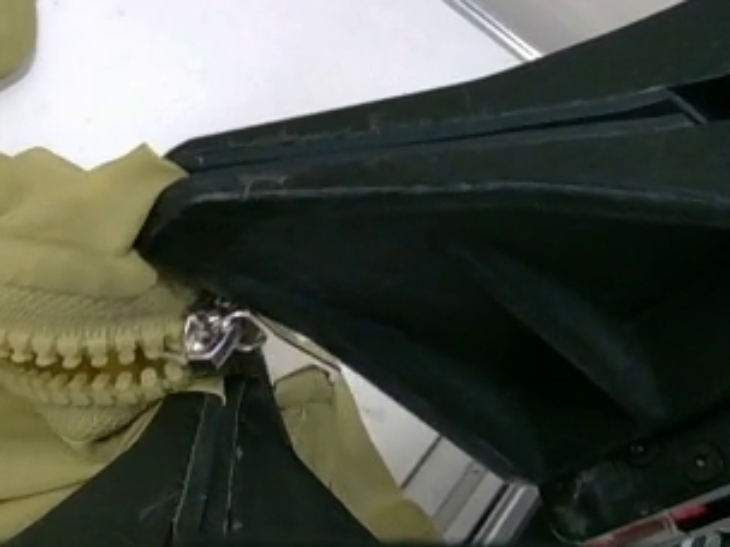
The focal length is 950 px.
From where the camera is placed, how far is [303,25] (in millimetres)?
600

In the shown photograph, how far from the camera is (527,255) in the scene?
0.126 metres

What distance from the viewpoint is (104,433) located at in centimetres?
14.6

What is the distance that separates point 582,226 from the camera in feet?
0.403

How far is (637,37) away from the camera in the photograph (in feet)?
0.418

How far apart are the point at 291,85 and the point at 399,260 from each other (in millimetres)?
460

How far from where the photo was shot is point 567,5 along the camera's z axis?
692mm

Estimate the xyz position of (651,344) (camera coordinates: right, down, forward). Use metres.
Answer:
(0.041, 0.010, 0.142)

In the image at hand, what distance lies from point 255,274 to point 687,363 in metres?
0.064

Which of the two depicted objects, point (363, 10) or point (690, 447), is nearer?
point (690, 447)

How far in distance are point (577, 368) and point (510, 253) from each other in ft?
0.106

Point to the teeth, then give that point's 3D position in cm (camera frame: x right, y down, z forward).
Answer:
(13, 332), at (-5.2, 0.9, 13.4)

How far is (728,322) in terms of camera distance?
13.8 cm

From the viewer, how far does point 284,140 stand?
0.377 feet

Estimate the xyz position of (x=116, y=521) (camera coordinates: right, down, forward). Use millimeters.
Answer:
(-23, 23, 85)

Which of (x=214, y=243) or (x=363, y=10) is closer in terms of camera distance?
(x=214, y=243)

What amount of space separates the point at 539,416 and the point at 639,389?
18mm

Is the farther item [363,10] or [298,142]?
[363,10]

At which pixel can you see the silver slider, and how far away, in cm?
(212, 337), 13.5 cm
